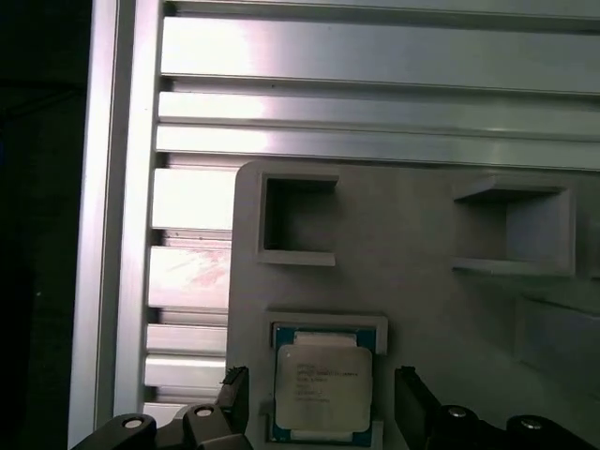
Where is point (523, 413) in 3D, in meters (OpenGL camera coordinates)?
(0.111, -0.091, -0.181)

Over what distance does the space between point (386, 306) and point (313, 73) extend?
0.12 metres

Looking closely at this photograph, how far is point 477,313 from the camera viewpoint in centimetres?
18.1

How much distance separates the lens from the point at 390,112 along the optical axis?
0.19 m

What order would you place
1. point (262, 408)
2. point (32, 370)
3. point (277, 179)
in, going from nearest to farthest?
point (277, 179) → point (262, 408) → point (32, 370)

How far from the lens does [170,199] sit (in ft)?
0.63

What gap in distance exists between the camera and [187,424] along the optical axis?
0.341ft

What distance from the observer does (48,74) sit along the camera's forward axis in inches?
40.58

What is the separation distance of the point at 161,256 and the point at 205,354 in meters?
0.06

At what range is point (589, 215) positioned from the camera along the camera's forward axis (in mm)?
183

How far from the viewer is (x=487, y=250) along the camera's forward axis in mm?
182

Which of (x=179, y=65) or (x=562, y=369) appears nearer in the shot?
(x=562, y=369)

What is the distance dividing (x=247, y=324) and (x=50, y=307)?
3.543 feet

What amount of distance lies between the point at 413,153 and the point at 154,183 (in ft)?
0.44

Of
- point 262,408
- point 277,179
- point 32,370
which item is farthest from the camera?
point 32,370

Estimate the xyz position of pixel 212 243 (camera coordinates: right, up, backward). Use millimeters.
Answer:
(-44, -7, -191)

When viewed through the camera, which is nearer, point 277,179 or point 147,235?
point 277,179

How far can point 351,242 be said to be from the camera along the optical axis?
18.3 cm

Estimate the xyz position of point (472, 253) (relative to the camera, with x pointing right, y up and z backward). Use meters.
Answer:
(0.086, -0.012, -0.182)

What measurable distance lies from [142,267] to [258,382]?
0.08 m

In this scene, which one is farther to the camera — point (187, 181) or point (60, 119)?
point (60, 119)

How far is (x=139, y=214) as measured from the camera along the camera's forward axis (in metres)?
0.19

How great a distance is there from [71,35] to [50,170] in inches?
15.10
